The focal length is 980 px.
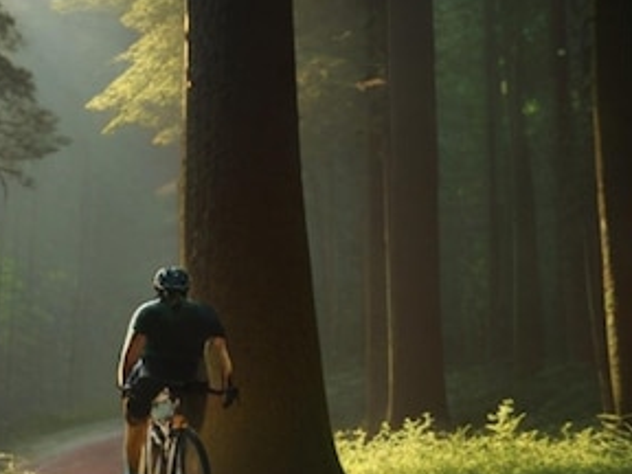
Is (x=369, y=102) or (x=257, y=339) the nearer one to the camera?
(x=257, y=339)

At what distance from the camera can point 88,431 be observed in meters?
29.0

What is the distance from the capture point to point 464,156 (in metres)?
35.7

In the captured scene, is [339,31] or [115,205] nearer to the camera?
[339,31]

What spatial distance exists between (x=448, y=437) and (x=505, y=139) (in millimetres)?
22953

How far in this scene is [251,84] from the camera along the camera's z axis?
8434mm

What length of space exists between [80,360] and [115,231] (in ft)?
29.3

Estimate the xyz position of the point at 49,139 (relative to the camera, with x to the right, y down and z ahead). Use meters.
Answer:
(-5.64, -2.07, 20.37)

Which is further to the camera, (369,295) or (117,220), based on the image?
(117,220)

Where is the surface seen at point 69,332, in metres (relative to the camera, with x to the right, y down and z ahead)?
(-15.42, 5.96, 60.00)

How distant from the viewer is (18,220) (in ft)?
197

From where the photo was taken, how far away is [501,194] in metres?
36.5

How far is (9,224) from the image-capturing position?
6277 cm

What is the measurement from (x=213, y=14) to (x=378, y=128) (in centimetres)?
899

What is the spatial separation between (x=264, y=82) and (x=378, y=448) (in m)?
5.08

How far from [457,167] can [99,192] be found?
31451 mm

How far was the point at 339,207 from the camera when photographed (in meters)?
36.3

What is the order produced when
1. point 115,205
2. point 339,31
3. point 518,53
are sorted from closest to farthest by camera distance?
point 339,31 < point 518,53 < point 115,205

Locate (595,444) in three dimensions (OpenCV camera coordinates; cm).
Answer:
(276, 206, 993)

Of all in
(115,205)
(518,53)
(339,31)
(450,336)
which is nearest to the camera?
(339,31)

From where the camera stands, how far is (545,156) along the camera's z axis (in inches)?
1400

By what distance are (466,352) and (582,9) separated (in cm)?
1599

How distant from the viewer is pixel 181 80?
16.3 m
